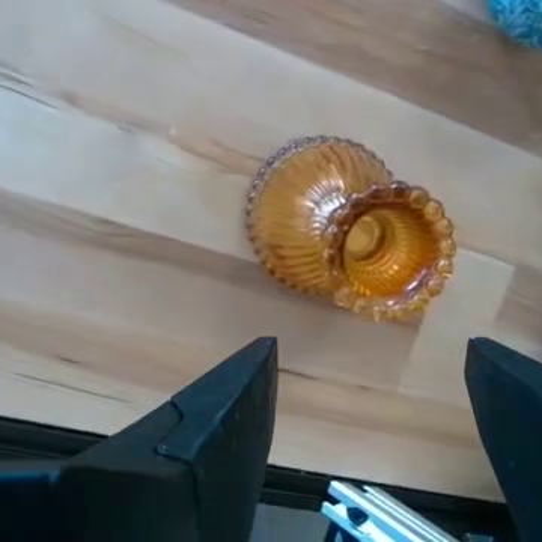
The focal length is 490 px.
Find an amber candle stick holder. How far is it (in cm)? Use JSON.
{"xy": [350, 231], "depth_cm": 13.4}
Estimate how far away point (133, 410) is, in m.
0.22
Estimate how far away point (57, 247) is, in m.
0.20
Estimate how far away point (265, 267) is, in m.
0.22
